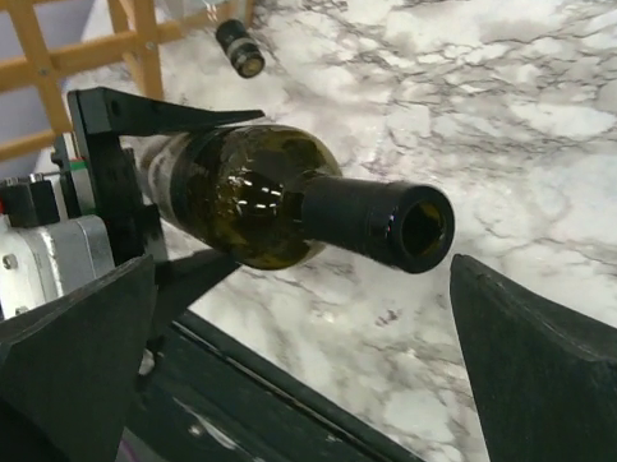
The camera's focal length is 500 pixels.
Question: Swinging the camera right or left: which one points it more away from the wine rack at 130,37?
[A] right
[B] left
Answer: A

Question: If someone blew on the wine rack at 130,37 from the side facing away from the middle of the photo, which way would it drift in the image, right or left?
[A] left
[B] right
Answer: B

